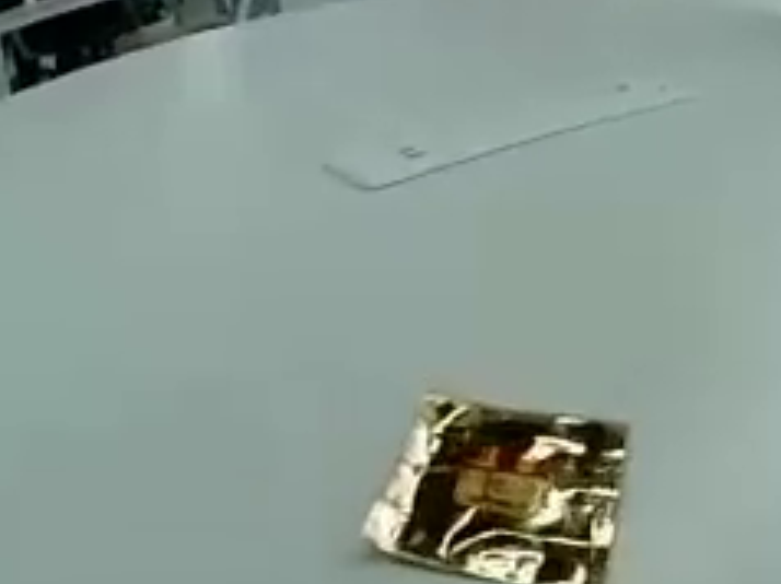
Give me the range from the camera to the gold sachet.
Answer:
18.8 centimetres, roughly.
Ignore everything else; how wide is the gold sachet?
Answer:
I'd say 6.2 centimetres.
